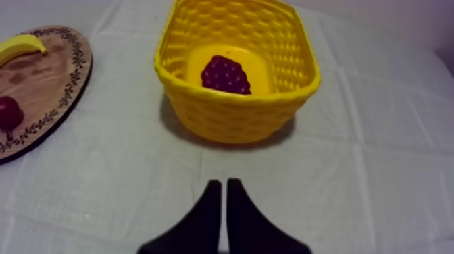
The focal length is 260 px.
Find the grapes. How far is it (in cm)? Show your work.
Position in the image: (226, 73)
Endpoints: (203, 69), (246, 78)
Apparent size = √((246 - 203)² + (78 - 69)²) = 44 px
Real size ≈ 5.7 cm
Distance from the camera = focal length × real size / apparent size = 260 × 5.7 / 44 = 33.7 cm
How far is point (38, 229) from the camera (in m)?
0.223
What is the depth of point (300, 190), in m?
0.297
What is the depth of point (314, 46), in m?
0.475
